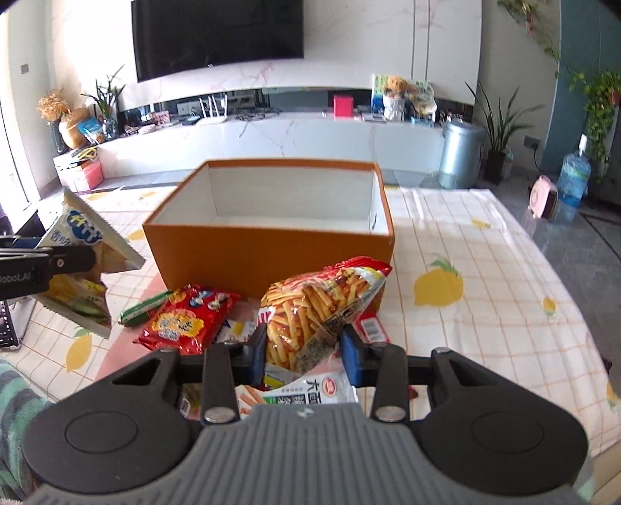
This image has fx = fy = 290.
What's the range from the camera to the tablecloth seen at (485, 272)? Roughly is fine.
Around 41 centimeters
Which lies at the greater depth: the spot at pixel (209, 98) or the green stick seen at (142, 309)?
The spot at pixel (209, 98)
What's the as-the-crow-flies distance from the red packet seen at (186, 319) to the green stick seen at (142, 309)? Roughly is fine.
Around 9 centimeters
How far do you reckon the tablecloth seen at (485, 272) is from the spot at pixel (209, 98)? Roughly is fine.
Around 197 centimeters
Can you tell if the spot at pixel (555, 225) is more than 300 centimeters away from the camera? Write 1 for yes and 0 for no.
0
